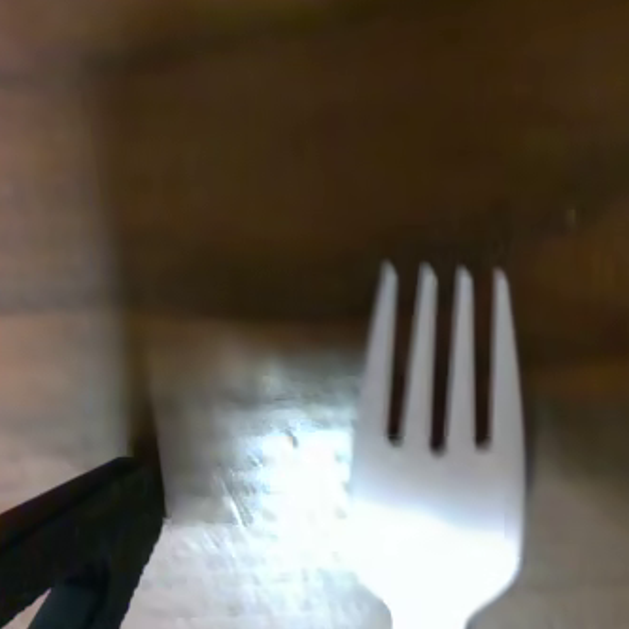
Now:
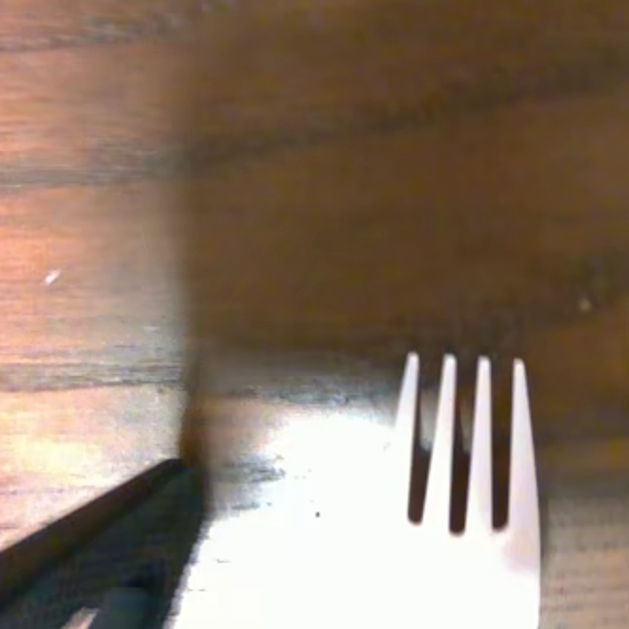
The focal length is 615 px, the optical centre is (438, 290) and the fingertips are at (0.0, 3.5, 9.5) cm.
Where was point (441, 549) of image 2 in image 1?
[421, 478]
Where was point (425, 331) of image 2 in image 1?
[401, 244]
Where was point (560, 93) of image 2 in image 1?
out of view
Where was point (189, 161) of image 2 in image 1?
[143, 59]
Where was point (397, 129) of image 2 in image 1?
[369, 20]
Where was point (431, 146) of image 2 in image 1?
[405, 40]
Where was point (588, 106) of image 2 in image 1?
out of view
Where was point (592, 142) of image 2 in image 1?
[574, 34]
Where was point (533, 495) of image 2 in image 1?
[518, 411]
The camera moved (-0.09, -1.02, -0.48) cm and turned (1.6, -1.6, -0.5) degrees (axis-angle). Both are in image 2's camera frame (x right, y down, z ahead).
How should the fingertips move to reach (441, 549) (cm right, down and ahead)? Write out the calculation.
Same point in image 1: (421, 478)
Lens distortion: small
Without the rotation = (421, 478) rotated by (-1.6, 1.6, 0.5) degrees = (436, 497)
Disparity in y = 497 - 549 = -52 px
Pixels from centre = 497 - 290 = 207 px
Depth = (focal length · move down - pixels from centre · move ahead) / disparity = (615 · (-1.02) - 207 · (-0.48)) / (-52) = (-627.3 - (-99.36)) / (-52) = -527.94 / (-52) = 10.2 cm
Right of the camera = (x - centre x) · depth / focal length = (441 - 438) · 10.2 / 615 = 0.0 cm
Down from the camera = (y - centre y) · depth / focal length = (549 - 290) · 10.2 / 615 = 4.3 cm
From the fingertips = (right, down, depth) - fingertips = (0.0, 4.3, 10.2) - (0.0, 3.5, 9.5) = (0.0, 0.8, 0.7) cm
Between the fingers? maybe
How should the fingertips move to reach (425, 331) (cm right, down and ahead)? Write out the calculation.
Same point in image 1: (401, 244)
Lens distortion: small
Without the rotation = (401, 244) rotated by (-1.6, 1.6, 0.5) degrees = (419, 261)
Disparity in y = 261 - 331 = -70 px
Pixels from centre = 261 - 290 = -29 px
Depth = (focal length · move down - pixels from centre · move ahead) / disparity = (615 · (-1.02) - (-29) · (-0.48)) / (-70) = (-627.3 - 13.92) / (-70) = -641.22 / (-70) = 9.2 cm
Right of the camera = (x - centre x) · depth / focal length = (425 - 438) · 9.2 / 615 = -0.2 cm
Down from the camera = (y - centre y) · depth / focal length = (331 - 290) · 9.2 / 615 = 0.6 cm
From the fingertips = (right, down, depth) - fingertips = (-0.2, 0.6, 9.2) - (0.0, 3.5, 9.5) = (-0.2, -2.9, -0.3) cm
Between the fingers? no
